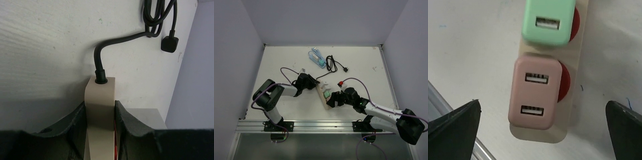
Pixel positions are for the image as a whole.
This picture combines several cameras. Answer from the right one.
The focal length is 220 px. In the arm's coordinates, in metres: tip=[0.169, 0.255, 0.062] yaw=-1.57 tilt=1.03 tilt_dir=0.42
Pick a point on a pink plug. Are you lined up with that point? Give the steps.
Pink plug: pixel (535, 93)
Spot straight below the gripper: (542, 106)
Error right in the image ≈ 0.009 m (as if seen from straight overhead; perspective puts the point's pixel left of the landing spot)
Error up in the image ≈ 0.010 m
Image right, in the arm's axes = (cos(yaw), sin(yaw)) = (cos(-1.57), sin(-1.57)) = (0.001, -1.000)
Image up, in the arm's axes = (-sin(yaw), cos(yaw)) = (1.000, 0.001)
Move = error right × image right + error up × image up = 0.009 × (0.001, -1.000) + 0.010 × (1.000, 0.001) = (0.010, -0.009) m
Goal = tip + move = (0.169, 0.255) + (0.010, -0.009) = (0.179, 0.246) m
Length of the move = √(0.010² + (-0.009)²) = 0.013 m
Lined up (within 0.02 m)? 0.013 < 0.02, so yes
